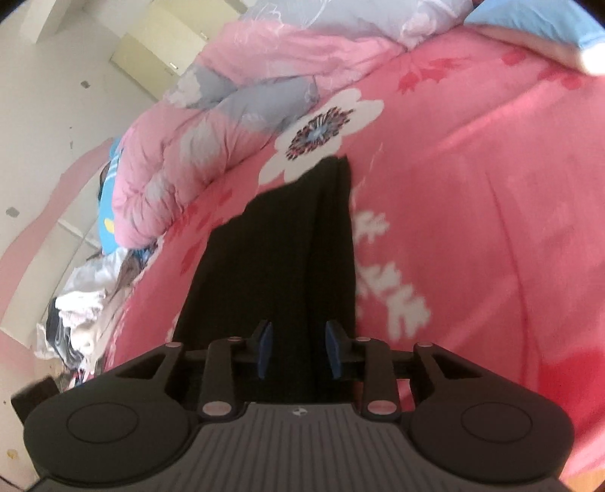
Need depth of the black garment at [280, 257] from the camera.
[A] 168 millimeters [B] 242 millimeters
B
How much farther from the camera is the point at [82, 334] than the point at [358, 80]?
[A] 88 millimeters [B] 59 millimeters [C] 129 millimeters
C
what depth is the point at [61, 282] at
[A] 403 millimeters [B] 628 millimeters [C] 977 millimeters
C
